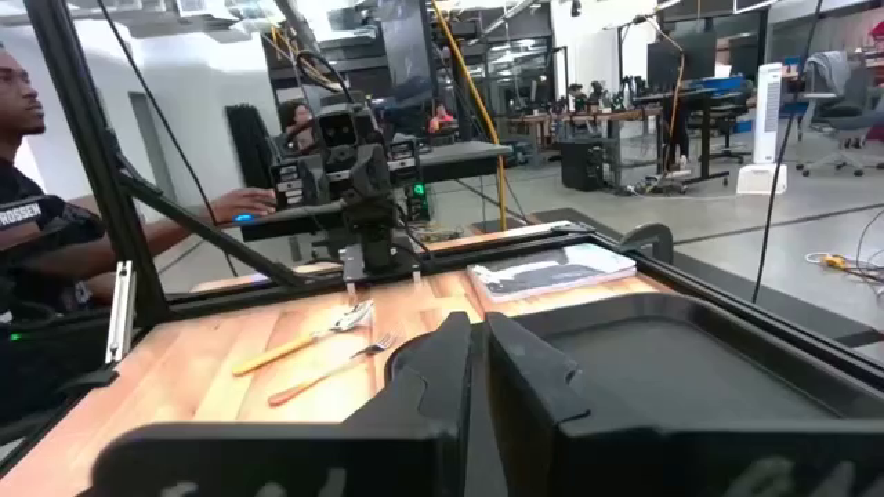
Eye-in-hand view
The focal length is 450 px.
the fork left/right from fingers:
left by 7 inches
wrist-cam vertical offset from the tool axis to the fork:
down by 10 inches
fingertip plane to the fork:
11 inches
